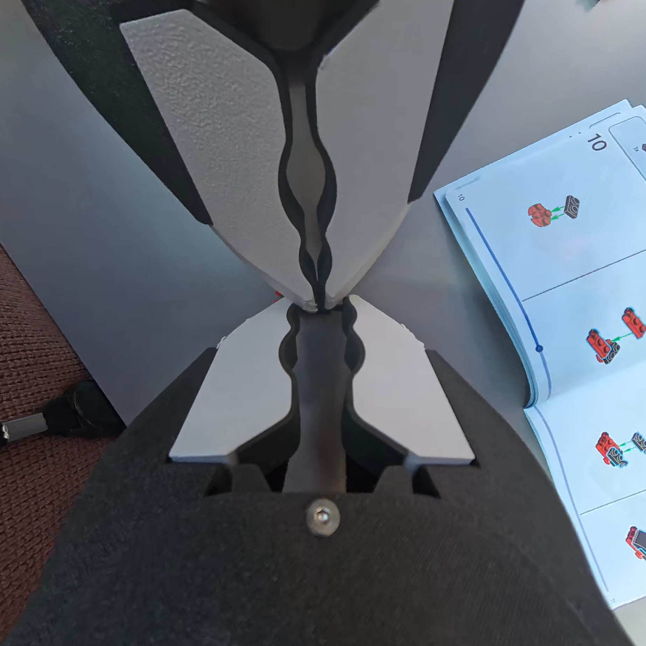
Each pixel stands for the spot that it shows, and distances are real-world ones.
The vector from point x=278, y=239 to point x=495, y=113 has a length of 5.5 inches.
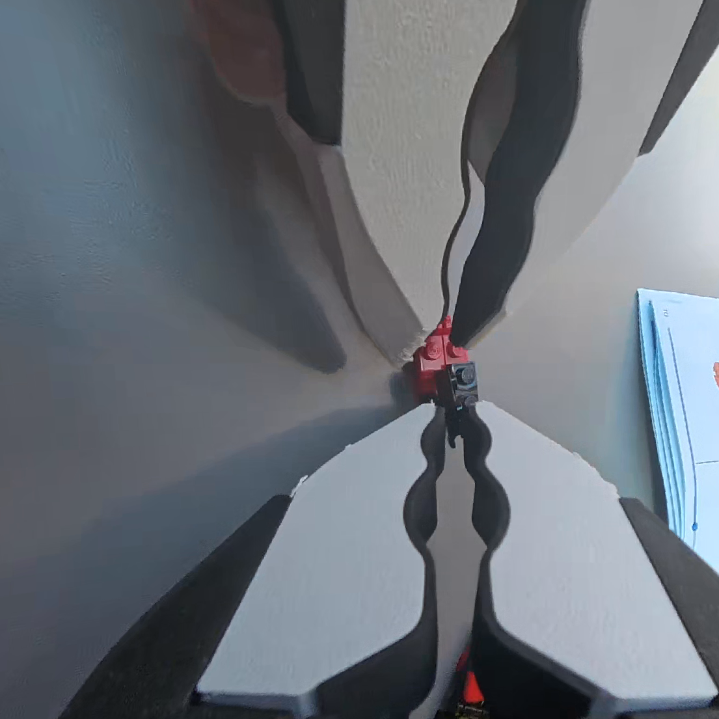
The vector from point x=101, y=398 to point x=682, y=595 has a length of 4.7 inches.
